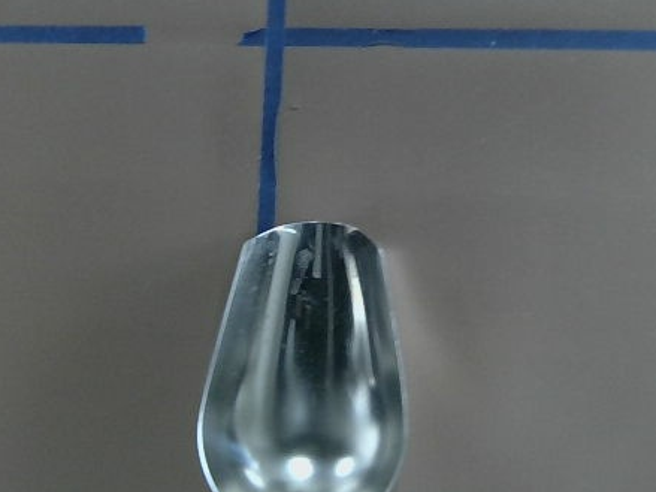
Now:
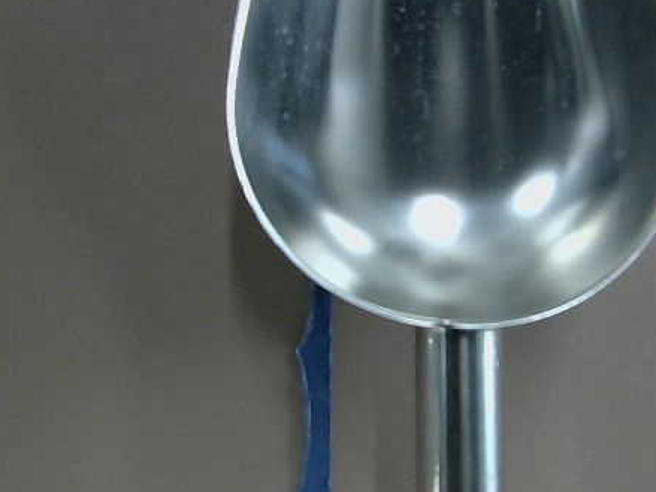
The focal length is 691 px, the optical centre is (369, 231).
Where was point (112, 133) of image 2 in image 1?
[156, 400]
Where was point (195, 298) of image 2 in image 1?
[191, 487]
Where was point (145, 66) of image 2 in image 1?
[173, 367]
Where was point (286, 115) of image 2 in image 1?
[228, 416]
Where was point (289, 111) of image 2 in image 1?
[230, 413]
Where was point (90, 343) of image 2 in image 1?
out of view
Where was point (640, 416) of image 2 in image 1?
out of view
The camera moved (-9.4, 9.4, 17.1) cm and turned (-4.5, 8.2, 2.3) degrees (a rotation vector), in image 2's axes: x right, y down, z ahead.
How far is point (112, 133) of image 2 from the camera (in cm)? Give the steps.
In image 1: (156, 400)
Lens distortion: small
With the camera's turn undone = (156, 400) rotated by (4.5, -8.2, -2.3) degrees = (53, 362)
Parallax in y = 362 − 133 = 229 px
Pixels from centre = 362 − 231 = 131 px
Depth = (focal length × move down − pixels from centre × move ahead) ÷ parallax = (691 × 9.4 − 131 × 17.1) ÷ 229 = (6495.4 − 2240.1) ÷ 229 = 4255.3 ÷ 229 = 18.6 cm
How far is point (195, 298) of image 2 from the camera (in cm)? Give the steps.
In image 1: (191, 487)
Lens distortion: small
With the camera's turn undone = (191, 487) rotated by (4.5, -8.2, -2.3) degrees = (97, 446)
Parallax in y = 446 − 298 = 148 px
Pixels from centre = 446 − 231 = 215 px
Depth = (focal length × move down − pixels from centre × move ahead) ÷ parallax = (691 × 9.4 − 215 × 17.1) ÷ 148 = (6495.4 − 3676.5) ÷ 148 = 2818.9 ÷ 148 = 19.0 cm
